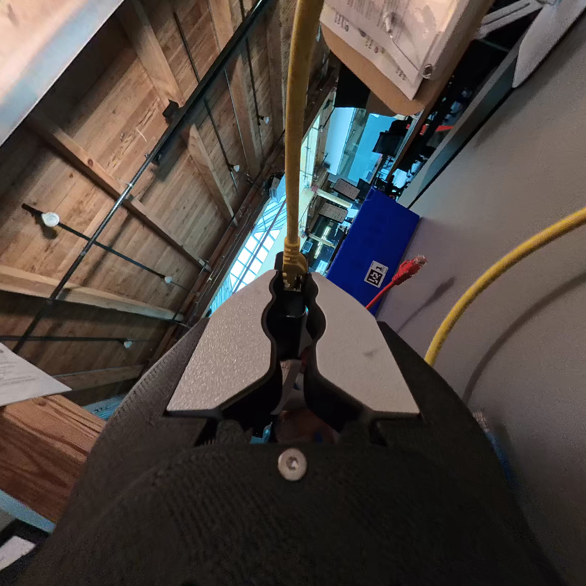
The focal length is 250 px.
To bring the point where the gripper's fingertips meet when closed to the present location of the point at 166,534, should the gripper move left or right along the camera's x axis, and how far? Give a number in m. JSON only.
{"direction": "left", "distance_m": 0.021}

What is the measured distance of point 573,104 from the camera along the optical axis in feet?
0.600

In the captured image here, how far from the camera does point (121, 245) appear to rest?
333.6cm

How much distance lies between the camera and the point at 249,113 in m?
4.168

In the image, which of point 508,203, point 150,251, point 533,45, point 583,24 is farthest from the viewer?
point 150,251

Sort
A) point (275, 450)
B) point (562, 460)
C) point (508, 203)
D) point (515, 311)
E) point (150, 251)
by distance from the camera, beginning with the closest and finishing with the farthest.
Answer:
point (275, 450)
point (562, 460)
point (515, 311)
point (508, 203)
point (150, 251)

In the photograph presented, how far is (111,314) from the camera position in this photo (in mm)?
3748

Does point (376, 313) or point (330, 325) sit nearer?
point (330, 325)

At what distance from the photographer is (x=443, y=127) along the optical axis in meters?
2.546

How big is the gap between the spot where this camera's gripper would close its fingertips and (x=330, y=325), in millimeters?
59

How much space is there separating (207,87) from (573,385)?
3866 mm

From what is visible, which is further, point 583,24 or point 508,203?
point 583,24

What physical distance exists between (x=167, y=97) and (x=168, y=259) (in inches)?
95.14

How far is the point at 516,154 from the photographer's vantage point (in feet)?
0.748

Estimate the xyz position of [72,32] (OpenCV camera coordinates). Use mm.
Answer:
(-1084, -1283, 1209)

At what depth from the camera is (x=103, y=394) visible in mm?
4390

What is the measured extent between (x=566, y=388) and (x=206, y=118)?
4729 mm

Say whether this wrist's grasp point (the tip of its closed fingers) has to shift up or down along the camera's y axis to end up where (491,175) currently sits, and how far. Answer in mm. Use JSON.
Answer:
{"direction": "up", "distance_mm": 115}

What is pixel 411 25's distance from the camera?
282 mm

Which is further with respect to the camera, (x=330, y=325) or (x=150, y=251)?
(x=150, y=251)

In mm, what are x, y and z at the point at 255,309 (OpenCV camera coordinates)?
(-15, 7, 100)

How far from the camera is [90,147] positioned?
8.025 feet

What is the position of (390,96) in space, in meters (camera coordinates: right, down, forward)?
(0.141, -0.285, 0.356)

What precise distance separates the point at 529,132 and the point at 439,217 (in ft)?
0.425

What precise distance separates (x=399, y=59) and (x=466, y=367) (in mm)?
378

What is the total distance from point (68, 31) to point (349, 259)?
6.226 ft

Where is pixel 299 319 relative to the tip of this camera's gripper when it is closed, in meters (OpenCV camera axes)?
(0.004, 0.024, 0.003)
